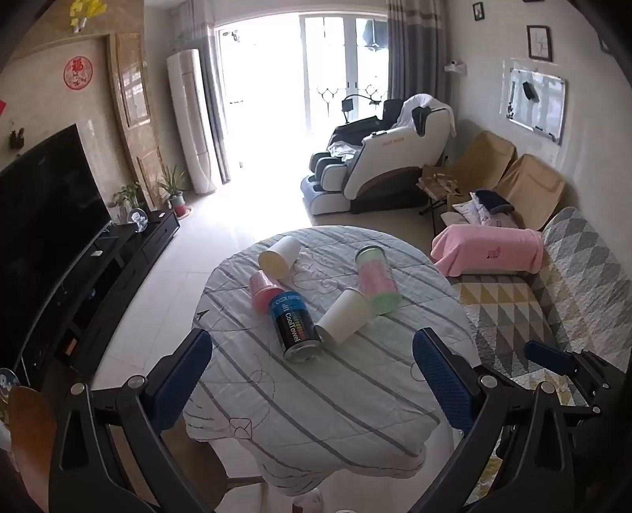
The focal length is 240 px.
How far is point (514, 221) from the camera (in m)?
1.074
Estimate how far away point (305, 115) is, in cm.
252.6
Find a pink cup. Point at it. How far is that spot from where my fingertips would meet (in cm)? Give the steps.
Where the fingertips would meet: pixel (310, 323), depth ≈ 13.1 cm
Pink cup: pixel (262, 291), depth ≈ 43.1 cm
Ahead = object depth − fingertip depth = 43.1 − 13.1 = 30.0 cm
Right of the fingertips ≈ -8.7 cm
Down from the fingertips ≈ 2.2 cm
Total distance = √(ahead² + right² + down²) = √(30.0² + (-8.7)² + 2.2²) = 31.3 cm
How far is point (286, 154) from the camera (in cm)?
299.3
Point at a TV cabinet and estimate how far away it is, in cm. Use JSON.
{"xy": [119, 256], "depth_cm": 129.5}
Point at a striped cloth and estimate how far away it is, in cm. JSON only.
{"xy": [316, 394], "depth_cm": 33.5}
